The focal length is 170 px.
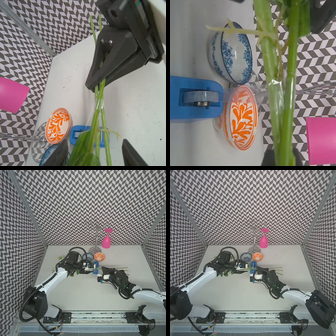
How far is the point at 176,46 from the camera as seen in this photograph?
11.55 inches

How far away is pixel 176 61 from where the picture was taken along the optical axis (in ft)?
0.953

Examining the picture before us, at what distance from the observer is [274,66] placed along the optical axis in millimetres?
84

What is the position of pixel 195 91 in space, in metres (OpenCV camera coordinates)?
(-0.080, 0.010, 0.257)

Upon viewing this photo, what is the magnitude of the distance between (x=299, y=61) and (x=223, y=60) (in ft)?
0.985

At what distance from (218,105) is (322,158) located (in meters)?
0.196

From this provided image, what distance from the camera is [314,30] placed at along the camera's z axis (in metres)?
0.104

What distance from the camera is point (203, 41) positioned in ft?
1.176

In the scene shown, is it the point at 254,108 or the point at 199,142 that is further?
the point at 254,108

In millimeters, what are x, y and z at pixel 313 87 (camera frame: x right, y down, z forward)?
(195, 12, 525)

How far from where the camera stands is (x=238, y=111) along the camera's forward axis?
37.2 centimetres

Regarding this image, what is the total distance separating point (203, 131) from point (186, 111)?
10.2 cm

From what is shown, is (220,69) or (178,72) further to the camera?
(220,69)

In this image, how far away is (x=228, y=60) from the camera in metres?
0.387

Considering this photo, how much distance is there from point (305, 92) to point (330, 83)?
0.080 metres

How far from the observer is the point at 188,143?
0.306 metres

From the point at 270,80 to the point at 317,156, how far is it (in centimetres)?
26.5

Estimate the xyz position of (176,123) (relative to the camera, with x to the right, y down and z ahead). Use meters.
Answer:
(-0.116, 0.057, 0.287)

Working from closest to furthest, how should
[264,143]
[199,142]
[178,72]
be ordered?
[178,72], [199,142], [264,143]

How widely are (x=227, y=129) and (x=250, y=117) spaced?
67 mm

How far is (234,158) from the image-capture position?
447 millimetres

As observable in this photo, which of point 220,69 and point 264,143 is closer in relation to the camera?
point 220,69

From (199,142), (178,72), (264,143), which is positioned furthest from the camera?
(264,143)
